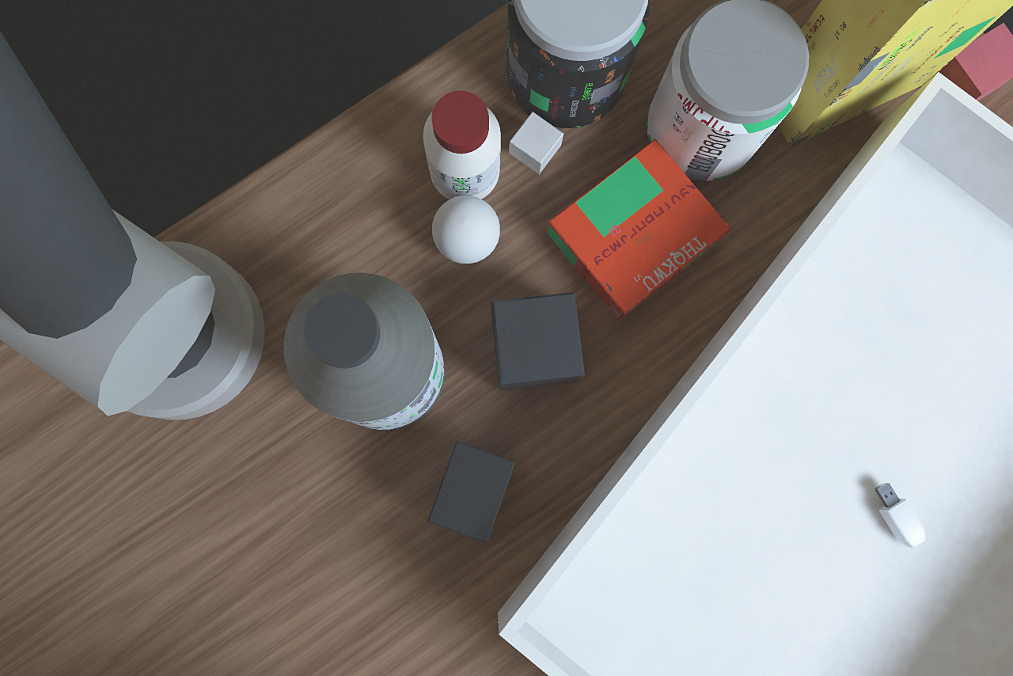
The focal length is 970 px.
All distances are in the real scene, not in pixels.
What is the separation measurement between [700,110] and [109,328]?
0.306 meters

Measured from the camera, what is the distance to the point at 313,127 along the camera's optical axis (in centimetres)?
127.5

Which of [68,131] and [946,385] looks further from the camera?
[68,131]

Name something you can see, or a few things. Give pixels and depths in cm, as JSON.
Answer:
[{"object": "bottle", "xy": [462, 146], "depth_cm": 50.6}, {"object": "cube", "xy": [536, 142], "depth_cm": 57.4}]

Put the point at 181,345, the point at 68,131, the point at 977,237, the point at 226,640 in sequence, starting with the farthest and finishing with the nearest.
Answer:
the point at 68,131, the point at 977,237, the point at 226,640, the point at 181,345

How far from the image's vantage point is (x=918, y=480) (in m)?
0.571

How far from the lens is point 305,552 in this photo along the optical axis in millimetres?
563

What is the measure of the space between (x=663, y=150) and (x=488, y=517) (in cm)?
23.5

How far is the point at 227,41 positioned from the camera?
4.229 ft

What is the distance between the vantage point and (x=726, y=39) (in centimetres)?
49.3

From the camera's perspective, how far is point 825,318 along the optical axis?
0.583 meters

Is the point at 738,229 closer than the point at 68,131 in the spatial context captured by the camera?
Yes

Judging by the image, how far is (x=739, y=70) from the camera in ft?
1.610

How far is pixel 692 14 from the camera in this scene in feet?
2.003

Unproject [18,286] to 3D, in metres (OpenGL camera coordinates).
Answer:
(-0.175, 0.019, -0.348)

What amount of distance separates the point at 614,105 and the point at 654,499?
0.782 feet

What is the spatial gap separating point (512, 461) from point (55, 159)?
286 mm

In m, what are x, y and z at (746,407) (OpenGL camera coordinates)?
(0.142, -0.041, -0.575)
